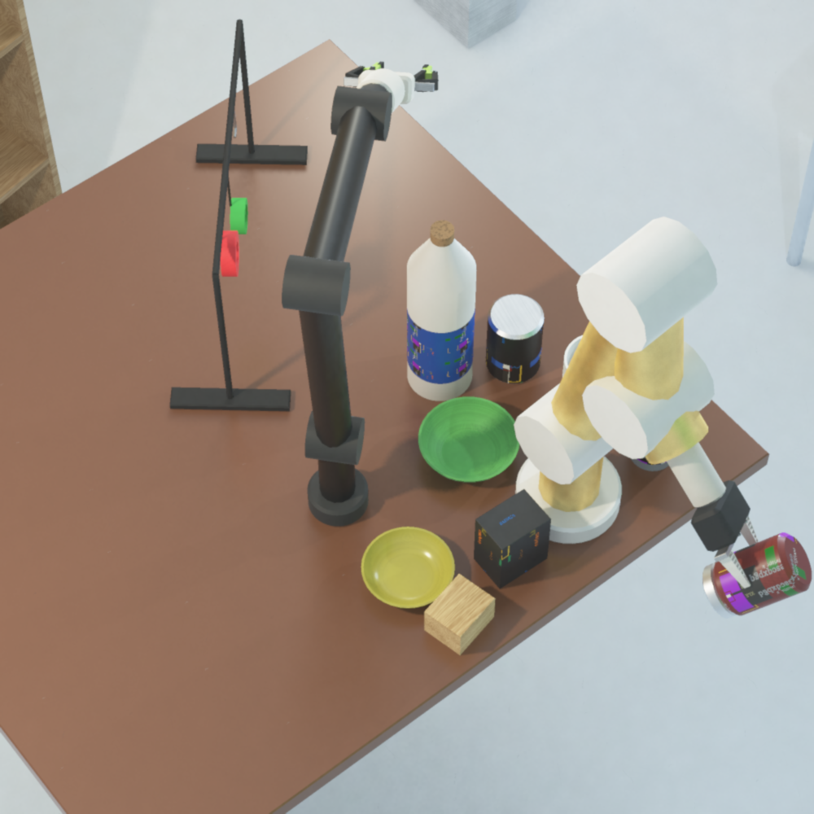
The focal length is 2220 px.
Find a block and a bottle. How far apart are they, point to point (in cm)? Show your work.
Block: pixel (459, 614), depth ≈ 273.4 cm
Bottle: pixel (440, 316), depth ≈ 281.4 cm
Gap in the image plane ≈ 37.1 cm
Depth gap = 281.4 - 273.4 = 8.0 cm
Distance = sqrt(gap in the image plane^2 + depth gap^2) = sqrt(37.1^2 + 8.0^2) = 38.0 cm
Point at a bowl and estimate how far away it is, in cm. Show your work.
Position in the image: (407, 566)
Opposite edges: (376, 597), (437, 536)
Apparent size = sqrt((437 - 376)^2 + (597 - 536)^2) = 86 px
Real size ≈ 11.3 cm
Depth = focal length * real size / apparent size = 2220 * 11.3 / 86 = 291.7 cm
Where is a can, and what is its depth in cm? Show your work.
Position in the image: (514, 339)
Opposite edges: (487, 338), (541, 340)
Apparent size = sqrt((541 - 487)^2 + (340 - 338)^2) = 54 px
Real size ≈ 7.2 cm
Depth = focal length * real size / apparent size = 2220 * 7.2 / 54 = 296.0 cm
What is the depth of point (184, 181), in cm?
318.7
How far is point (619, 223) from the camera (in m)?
4.24
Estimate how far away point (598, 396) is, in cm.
253.3
